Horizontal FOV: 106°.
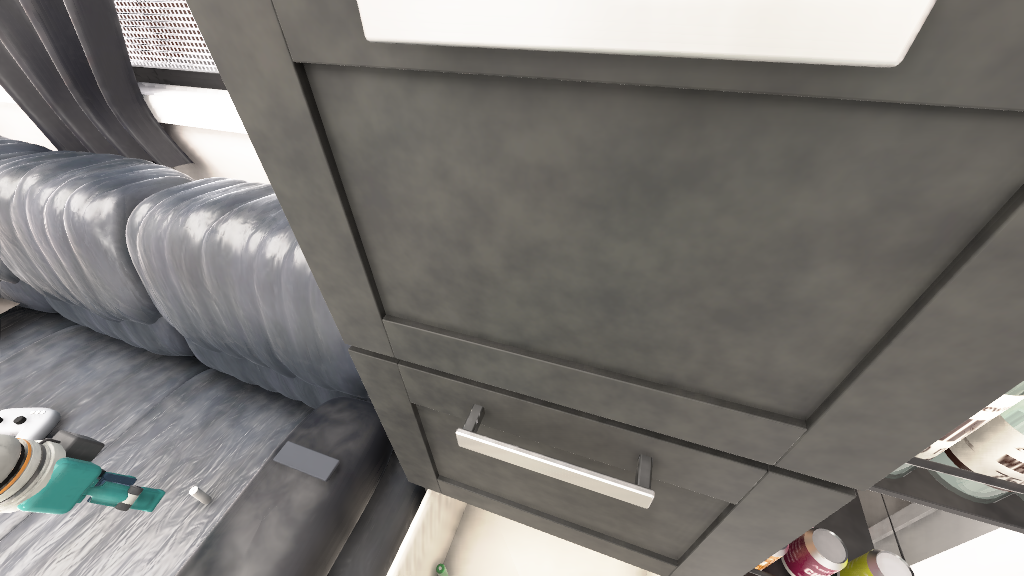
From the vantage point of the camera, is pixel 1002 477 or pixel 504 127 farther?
pixel 1002 477

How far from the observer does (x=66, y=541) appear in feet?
2.24

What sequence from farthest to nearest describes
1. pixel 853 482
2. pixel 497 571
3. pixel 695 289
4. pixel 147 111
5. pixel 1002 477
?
1. pixel 147 111
2. pixel 497 571
3. pixel 1002 477
4. pixel 853 482
5. pixel 695 289

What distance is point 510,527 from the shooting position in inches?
27.92

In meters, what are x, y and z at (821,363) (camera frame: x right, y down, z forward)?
(0.156, 0.038, 0.197)

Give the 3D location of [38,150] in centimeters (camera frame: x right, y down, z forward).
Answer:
(-125.3, -36.4, 103.4)

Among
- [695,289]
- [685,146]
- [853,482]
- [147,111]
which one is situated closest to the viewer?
[685,146]

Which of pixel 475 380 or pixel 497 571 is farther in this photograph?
pixel 497 571

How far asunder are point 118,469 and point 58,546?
13.2cm

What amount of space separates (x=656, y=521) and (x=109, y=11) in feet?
4.58

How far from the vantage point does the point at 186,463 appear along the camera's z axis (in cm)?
78.4

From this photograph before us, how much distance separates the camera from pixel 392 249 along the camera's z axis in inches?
9.74

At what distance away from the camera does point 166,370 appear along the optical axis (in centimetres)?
96.9

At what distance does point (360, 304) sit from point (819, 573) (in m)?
0.93

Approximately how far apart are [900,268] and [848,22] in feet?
0.38

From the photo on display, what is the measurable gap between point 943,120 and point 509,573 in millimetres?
768

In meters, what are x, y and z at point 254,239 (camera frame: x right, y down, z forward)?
(-0.426, -0.080, 0.647)

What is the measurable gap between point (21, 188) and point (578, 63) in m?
1.22

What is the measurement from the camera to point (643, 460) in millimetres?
290

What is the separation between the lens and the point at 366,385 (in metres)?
0.37

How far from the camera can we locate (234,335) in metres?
0.74

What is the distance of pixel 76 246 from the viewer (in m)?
0.78

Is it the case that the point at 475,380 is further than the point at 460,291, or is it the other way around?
the point at 475,380
